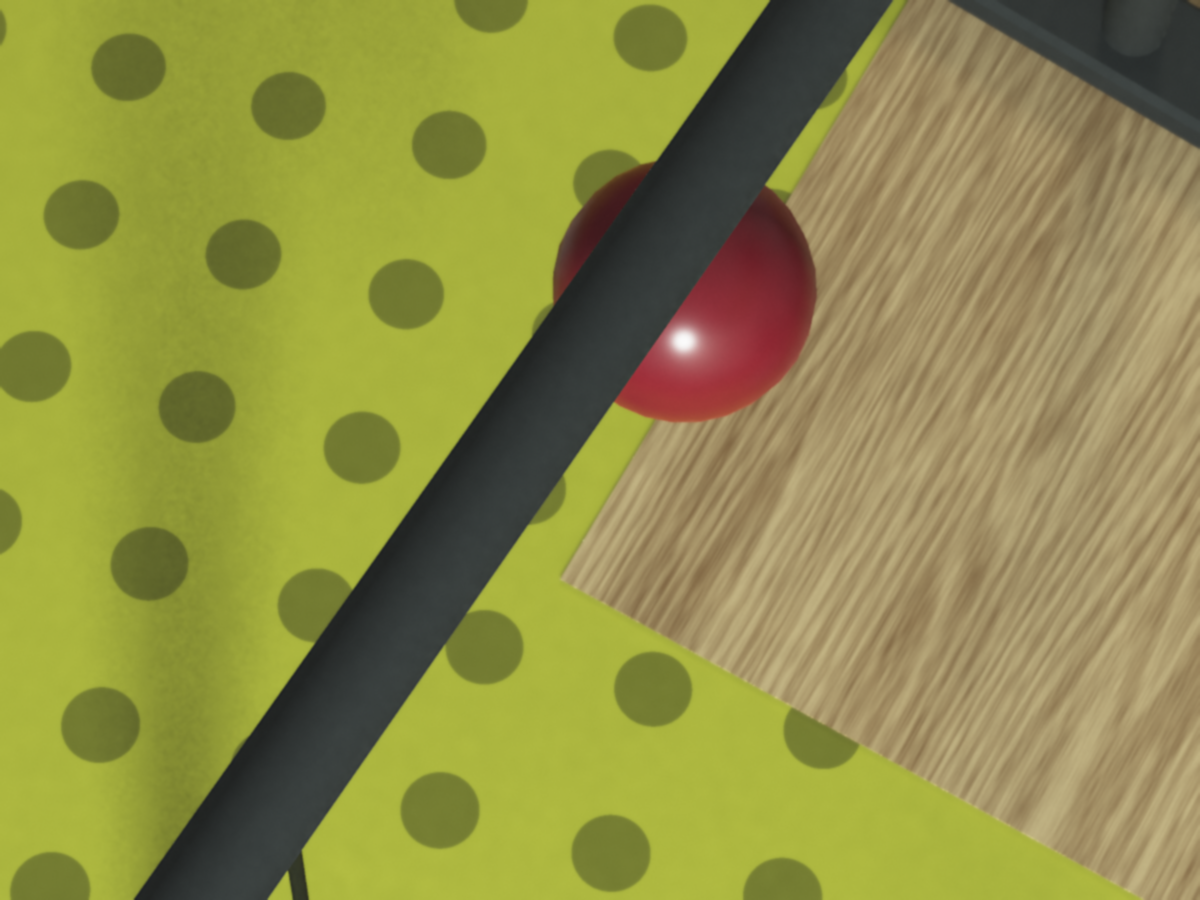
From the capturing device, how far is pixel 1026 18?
3.438 ft

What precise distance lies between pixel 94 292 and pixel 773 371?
39.6cm

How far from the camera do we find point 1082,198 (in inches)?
41.13

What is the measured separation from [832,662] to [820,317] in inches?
3.51

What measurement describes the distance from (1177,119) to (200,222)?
24.5 centimetres

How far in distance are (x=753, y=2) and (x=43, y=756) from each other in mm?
263

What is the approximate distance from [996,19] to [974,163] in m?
0.04

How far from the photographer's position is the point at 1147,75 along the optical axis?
3.424 feet

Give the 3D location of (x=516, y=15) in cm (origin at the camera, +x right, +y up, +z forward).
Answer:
(-2.1, 11.0, 105.8)

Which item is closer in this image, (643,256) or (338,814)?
(643,256)

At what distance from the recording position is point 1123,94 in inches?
41.23

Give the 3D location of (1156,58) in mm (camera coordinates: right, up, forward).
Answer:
(140, 98, 1045)

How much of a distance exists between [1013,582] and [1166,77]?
0.14 meters

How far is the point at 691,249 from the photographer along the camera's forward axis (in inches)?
24.89

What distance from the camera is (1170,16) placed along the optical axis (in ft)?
3.38

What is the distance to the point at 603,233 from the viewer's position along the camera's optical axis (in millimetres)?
659

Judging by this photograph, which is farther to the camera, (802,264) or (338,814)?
(338,814)

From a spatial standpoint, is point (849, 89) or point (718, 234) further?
point (849, 89)

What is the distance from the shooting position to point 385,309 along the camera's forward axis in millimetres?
1030

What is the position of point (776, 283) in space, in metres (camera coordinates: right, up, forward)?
(0.028, 0.026, 0.657)

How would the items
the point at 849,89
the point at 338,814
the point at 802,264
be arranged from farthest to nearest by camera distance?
the point at 849,89, the point at 338,814, the point at 802,264

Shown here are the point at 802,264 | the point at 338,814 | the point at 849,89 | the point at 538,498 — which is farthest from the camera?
the point at 849,89

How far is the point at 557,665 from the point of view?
3.280 feet
